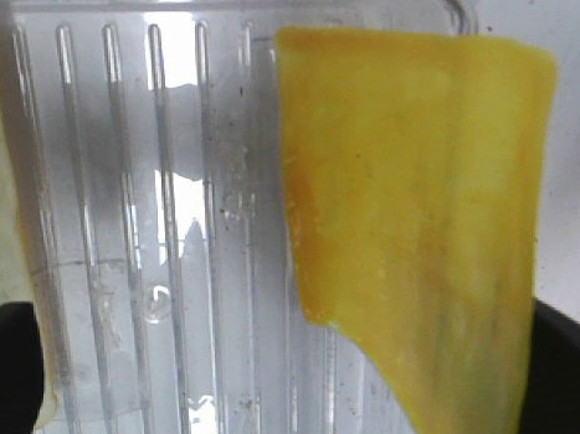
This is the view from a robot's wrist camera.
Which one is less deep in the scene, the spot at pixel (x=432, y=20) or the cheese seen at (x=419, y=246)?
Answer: The cheese seen at (x=419, y=246).
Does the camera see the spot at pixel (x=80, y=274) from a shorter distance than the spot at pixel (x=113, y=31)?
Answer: Nope.
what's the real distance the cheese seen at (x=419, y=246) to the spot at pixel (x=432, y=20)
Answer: 0.07 m.
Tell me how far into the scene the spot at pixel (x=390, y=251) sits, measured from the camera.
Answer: 0.13 m.
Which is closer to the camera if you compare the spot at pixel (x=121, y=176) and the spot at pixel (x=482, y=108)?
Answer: The spot at pixel (x=482, y=108).
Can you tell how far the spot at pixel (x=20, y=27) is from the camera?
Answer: 0.14 m.
